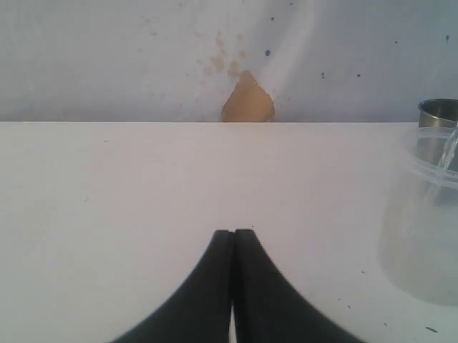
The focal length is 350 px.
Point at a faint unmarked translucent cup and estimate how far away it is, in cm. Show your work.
Pixel: (418, 237)
Endpoints: (418, 128), (418, 297)
Size in the image = 297 - 128 = 169 px
Real size: about 16.8 cm
Distance = focal length * real size / size in the image = 350 * 16.8 / 169 = 34.8 cm
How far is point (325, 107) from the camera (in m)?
0.707
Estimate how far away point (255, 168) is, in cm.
53.4
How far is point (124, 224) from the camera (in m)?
0.423
